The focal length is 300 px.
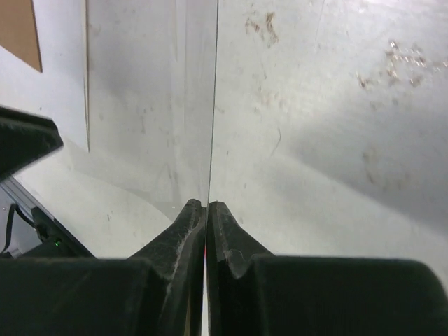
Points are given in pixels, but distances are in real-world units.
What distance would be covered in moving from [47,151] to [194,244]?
5.93 inches

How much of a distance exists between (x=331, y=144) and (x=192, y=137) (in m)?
0.101

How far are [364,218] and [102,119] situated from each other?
9.34 inches

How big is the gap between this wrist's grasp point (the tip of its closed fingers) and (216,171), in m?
0.072

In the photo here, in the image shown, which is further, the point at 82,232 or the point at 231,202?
the point at 82,232

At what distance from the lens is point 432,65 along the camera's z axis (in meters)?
0.124

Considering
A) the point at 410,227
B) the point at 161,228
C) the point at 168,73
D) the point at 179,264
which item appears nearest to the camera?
the point at 179,264

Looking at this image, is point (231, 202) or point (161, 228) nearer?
point (231, 202)

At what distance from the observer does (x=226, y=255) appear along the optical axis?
0.261 ft

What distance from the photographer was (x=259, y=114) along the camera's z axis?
180 mm

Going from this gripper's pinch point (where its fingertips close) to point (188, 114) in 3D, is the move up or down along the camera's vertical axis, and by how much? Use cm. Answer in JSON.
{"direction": "up", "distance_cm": 5.7}

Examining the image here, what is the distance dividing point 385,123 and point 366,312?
5.18 inches

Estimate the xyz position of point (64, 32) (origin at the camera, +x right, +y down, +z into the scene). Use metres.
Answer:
(-0.147, -0.124, 0.270)

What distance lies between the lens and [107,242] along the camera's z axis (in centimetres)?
38.6

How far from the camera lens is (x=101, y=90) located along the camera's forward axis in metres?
0.268

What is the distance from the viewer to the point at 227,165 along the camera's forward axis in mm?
211

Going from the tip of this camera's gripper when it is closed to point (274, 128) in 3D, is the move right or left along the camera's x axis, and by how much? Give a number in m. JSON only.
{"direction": "right", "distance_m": 0.038}

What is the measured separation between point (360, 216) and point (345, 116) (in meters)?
0.056

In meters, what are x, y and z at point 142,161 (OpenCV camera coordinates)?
(-0.074, -0.006, 0.271)

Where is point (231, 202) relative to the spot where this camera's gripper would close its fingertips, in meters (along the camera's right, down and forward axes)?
(0.014, 0.007, 0.073)

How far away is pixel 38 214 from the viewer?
50.3cm

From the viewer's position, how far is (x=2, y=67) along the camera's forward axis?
0.386m

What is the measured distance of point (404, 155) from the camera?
0.143m

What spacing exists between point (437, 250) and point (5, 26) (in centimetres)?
44.9

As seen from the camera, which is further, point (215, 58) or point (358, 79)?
point (215, 58)

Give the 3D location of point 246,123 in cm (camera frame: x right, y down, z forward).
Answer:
(1.3, -2.7, 18.9)

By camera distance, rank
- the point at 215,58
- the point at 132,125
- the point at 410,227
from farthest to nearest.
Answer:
the point at 132,125, the point at 215,58, the point at 410,227
